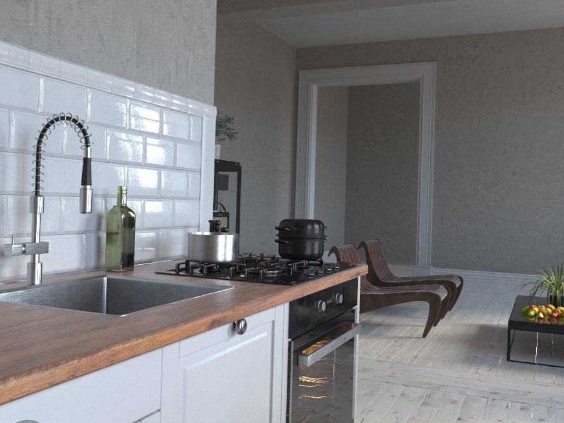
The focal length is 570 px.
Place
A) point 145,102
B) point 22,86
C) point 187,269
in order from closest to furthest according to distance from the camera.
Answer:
point 22,86 → point 187,269 → point 145,102

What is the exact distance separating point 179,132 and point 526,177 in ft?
18.6

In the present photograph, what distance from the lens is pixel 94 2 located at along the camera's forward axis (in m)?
1.96

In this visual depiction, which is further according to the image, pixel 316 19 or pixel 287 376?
pixel 316 19

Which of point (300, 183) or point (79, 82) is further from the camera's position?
point (300, 183)

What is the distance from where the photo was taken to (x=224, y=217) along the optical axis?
5.38m

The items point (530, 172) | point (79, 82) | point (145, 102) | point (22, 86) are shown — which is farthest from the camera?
point (530, 172)

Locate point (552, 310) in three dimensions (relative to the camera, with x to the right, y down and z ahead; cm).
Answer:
(205, 76, 425)

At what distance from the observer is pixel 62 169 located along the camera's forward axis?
5.94 ft

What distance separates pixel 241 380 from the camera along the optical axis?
4.72 feet

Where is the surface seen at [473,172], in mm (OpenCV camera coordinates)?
(2436, -491, 7126)

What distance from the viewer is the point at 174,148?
2.33 metres

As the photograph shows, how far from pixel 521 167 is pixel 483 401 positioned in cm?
440

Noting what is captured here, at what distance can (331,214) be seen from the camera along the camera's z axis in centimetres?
971

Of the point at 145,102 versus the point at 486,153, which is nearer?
the point at 145,102

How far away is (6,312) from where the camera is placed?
1.22 m

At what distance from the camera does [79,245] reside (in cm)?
189

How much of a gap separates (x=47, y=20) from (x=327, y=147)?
7.81 m

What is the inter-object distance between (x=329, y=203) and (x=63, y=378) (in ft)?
29.0

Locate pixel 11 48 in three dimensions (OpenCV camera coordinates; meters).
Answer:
(-0.75, -0.45, 1.63)

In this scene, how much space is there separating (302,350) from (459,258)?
5896mm

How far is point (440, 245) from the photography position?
7.31 meters

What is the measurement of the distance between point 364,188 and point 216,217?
17.6ft
